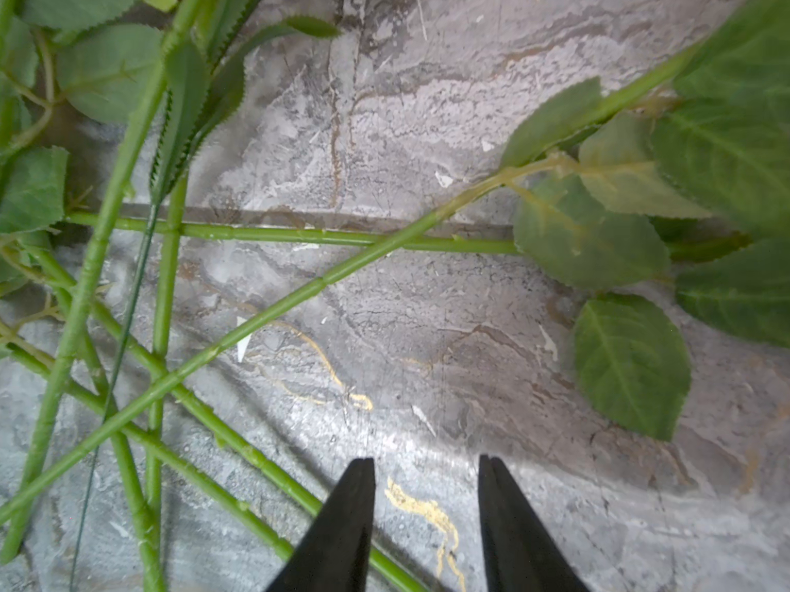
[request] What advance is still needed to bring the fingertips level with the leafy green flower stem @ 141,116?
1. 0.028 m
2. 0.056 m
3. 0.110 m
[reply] 2
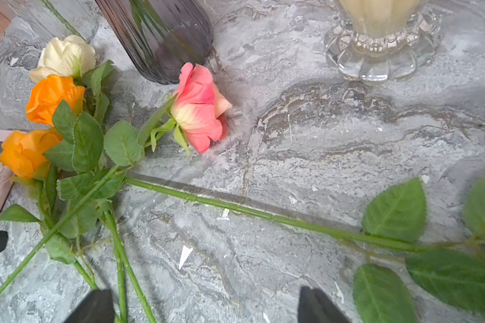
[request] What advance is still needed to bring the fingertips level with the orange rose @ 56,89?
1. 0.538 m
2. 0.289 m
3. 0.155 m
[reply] 2
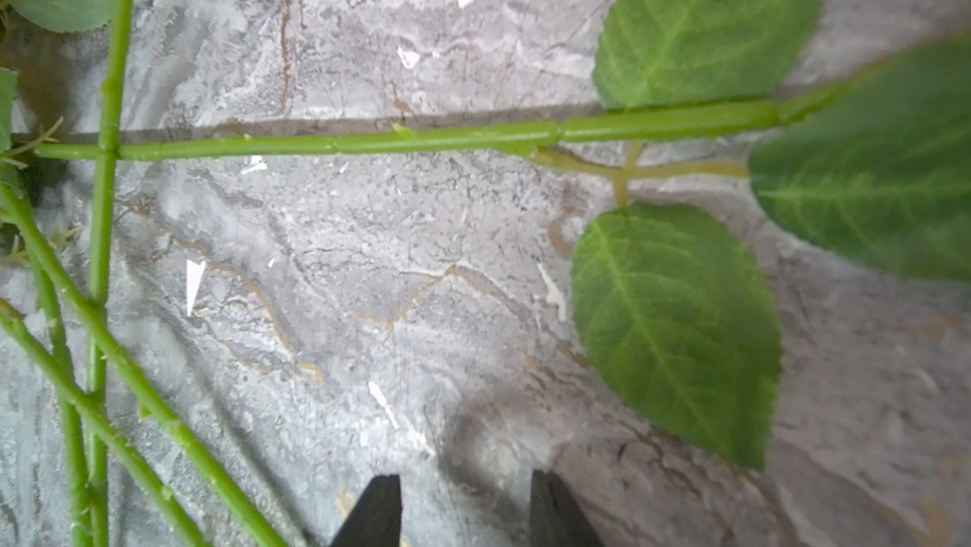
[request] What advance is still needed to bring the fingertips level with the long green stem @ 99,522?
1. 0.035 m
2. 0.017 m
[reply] 1
